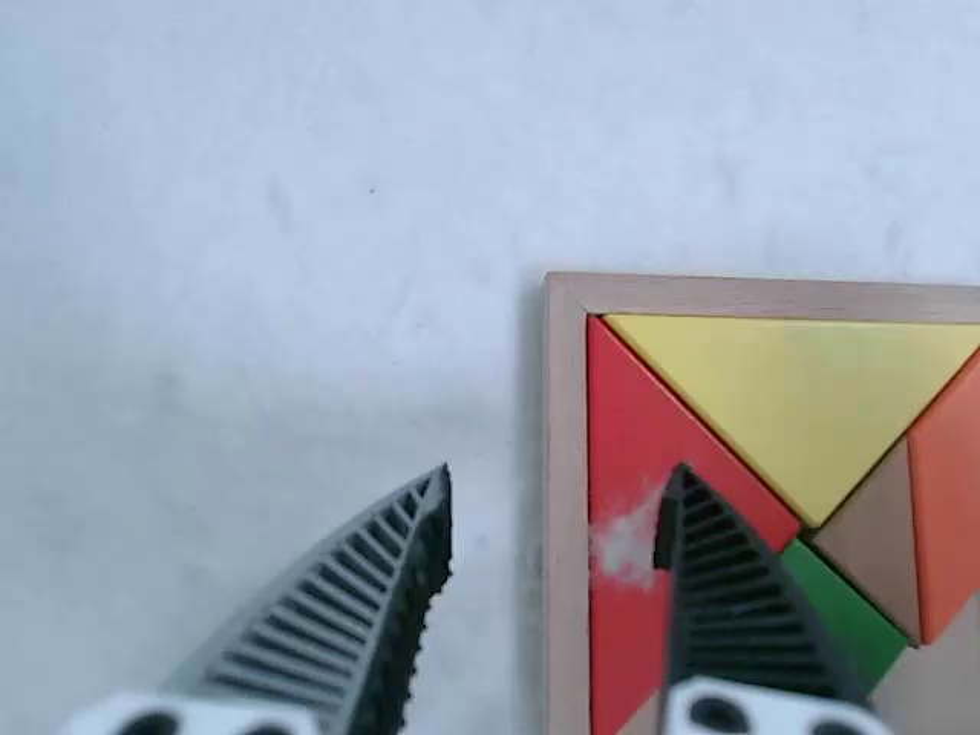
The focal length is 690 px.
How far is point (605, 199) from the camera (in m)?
0.177
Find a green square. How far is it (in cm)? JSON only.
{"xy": [859, 628], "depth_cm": 15.6}
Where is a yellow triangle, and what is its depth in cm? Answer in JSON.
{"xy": [812, 398], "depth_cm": 16.2}
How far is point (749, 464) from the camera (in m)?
0.159
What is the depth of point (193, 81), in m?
0.174
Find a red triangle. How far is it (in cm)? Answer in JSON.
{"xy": [645, 432], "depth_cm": 15.9}
